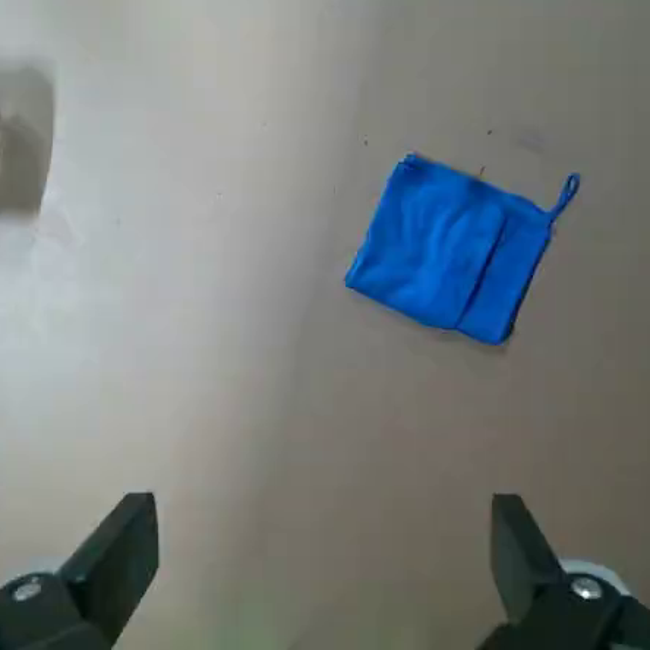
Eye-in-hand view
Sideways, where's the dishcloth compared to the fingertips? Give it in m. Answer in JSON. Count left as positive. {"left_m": -0.102}
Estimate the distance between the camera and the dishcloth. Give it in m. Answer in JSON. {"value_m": 0.564}
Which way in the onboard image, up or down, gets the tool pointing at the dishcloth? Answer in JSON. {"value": "up"}
